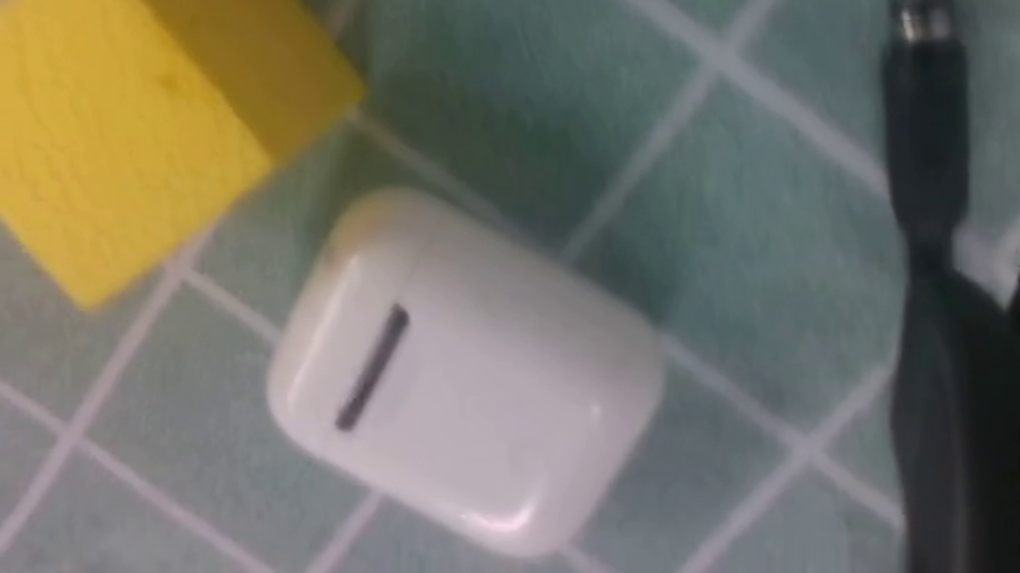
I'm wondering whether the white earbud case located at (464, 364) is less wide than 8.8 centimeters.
yes
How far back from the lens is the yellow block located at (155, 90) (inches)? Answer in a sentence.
From the viewpoint of this photo, the yellow block located at (155, 90) is 6.1 inches away.
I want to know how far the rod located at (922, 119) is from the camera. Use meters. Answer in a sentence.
Along the camera's viewing axis, the rod located at (922, 119) is 0.171 meters out.
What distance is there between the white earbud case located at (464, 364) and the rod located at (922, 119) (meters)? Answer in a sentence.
distance from the white earbud case located at (464, 364) to the rod located at (922, 119) is roughly 0.081 meters
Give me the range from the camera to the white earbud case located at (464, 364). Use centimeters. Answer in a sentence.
The estimated depth of the white earbud case located at (464, 364) from the camera is 17.1 centimeters.
